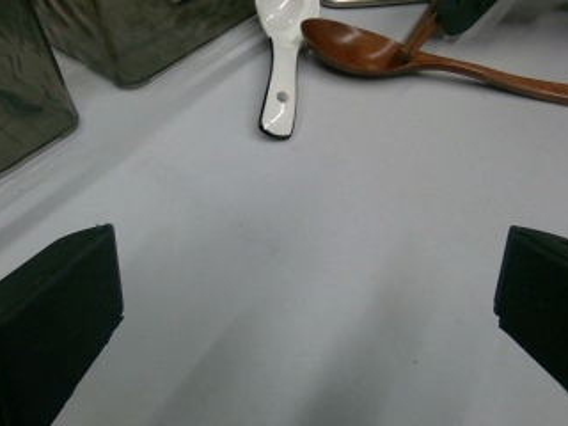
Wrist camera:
**Work out whether the wooden spoon at pixel x=448, y=68 or point x=185, y=320 is the more distant one.**
the wooden spoon at pixel x=448, y=68

**For this image, determine the depth of the white spoon at pixel x=281, y=80.**
around 19.5 cm

**distance camera point x=240, y=297**
around 13.9 cm

